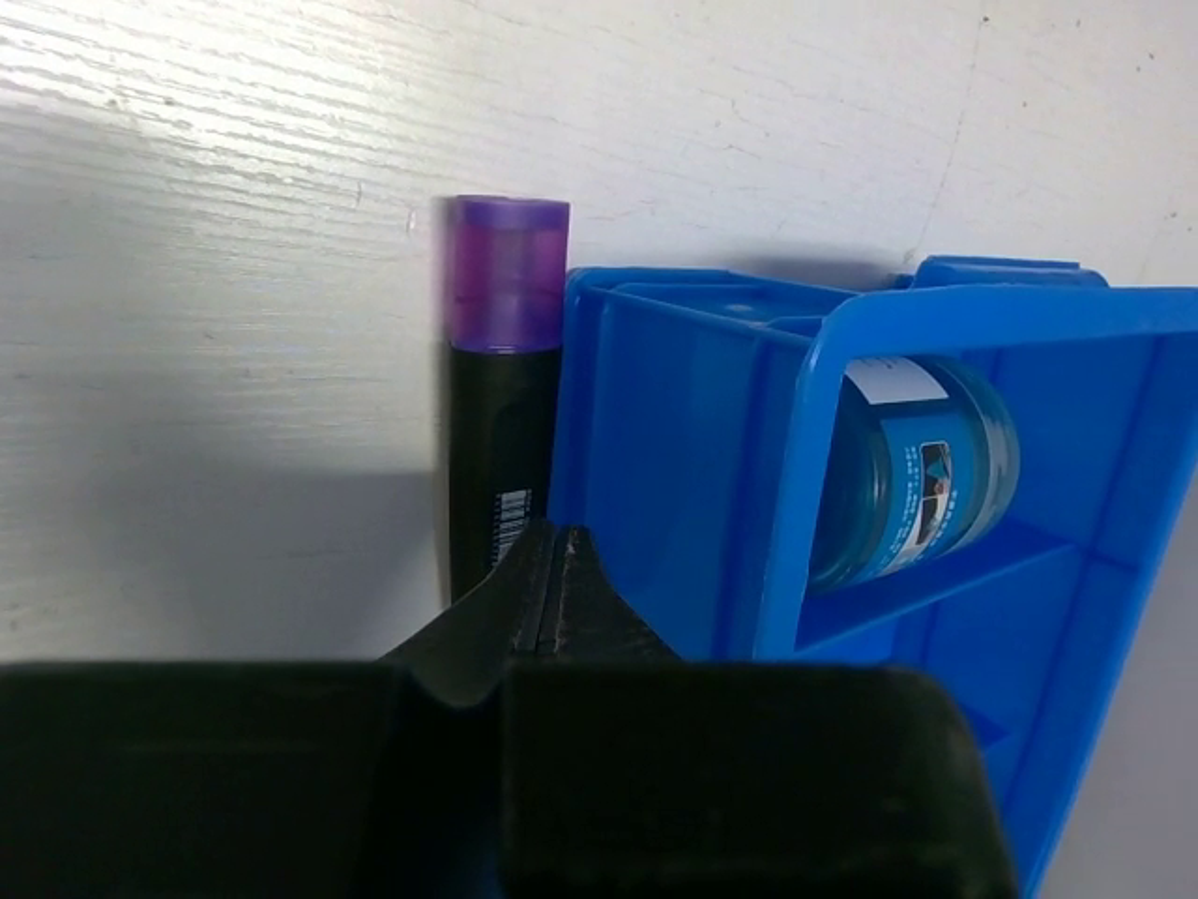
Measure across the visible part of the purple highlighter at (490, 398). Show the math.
Actual span: about 2.5 cm
Endpoints: (449, 398), (554, 400)
Span in pixels = sqrt((554 - 449)^2 + (400 - 398)^2) = 105 px
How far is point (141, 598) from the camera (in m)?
0.151
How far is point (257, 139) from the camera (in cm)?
13.7
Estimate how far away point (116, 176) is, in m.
0.127
